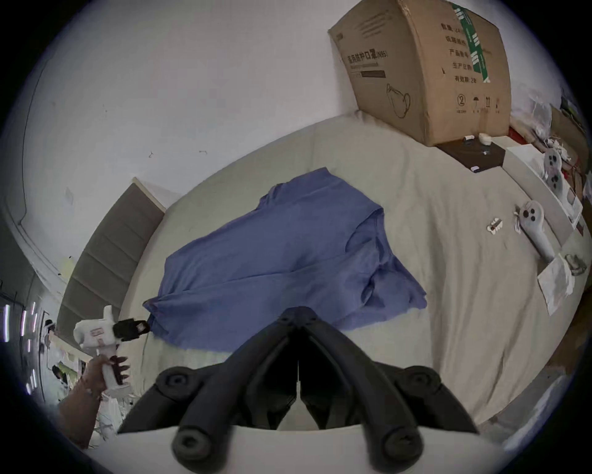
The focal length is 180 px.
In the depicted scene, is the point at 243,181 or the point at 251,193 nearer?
the point at 251,193

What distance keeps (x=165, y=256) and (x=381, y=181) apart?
81.3cm

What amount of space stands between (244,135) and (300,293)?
3.082 ft

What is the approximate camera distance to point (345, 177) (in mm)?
417

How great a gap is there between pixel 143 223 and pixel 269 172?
38.92 inches

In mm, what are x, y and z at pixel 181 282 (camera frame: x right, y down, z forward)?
(-335, 133, 431)

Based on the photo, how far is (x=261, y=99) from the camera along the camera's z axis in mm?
716

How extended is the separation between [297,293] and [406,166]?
1.277 ft

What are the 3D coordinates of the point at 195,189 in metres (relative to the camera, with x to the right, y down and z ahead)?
(-0.655, -0.316, 1.000)

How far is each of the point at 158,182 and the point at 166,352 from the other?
1173mm

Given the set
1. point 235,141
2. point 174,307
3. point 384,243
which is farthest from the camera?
point 235,141

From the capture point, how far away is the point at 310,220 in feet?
1.20

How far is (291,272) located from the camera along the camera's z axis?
30.5 centimetres

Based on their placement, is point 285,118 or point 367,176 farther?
point 285,118

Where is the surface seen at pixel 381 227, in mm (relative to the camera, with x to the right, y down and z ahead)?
(152, -17, 286)

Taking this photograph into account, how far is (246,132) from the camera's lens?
849 mm

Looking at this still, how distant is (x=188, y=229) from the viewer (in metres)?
0.64

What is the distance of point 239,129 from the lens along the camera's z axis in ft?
2.71

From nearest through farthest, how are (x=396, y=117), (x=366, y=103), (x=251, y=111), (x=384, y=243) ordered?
(x=384, y=243) < (x=396, y=117) < (x=366, y=103) < (x=251, y=111)

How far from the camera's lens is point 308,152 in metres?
0.60

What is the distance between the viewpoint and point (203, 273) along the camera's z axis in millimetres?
413

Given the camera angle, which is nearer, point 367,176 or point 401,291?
point 401,291

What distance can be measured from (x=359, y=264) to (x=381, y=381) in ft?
0.75
